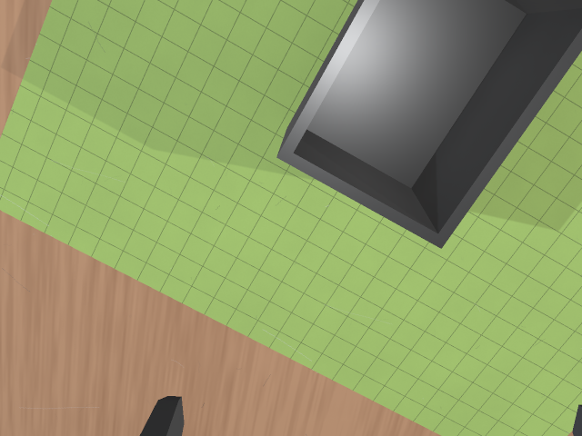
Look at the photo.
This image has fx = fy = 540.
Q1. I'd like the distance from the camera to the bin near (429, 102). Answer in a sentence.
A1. Looking through the camera, the bin near (429, 102) is about 319 millimetres away.

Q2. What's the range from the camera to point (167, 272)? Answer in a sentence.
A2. Point (167, 272) has a depth from the camera of 367 millimetres.

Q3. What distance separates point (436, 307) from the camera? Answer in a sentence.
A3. The range from the camera to point (436, 307) is 365 millimetres.

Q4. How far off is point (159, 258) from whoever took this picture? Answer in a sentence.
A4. From where the picture was taken, point (159, 258) is about 364 millimetres away.

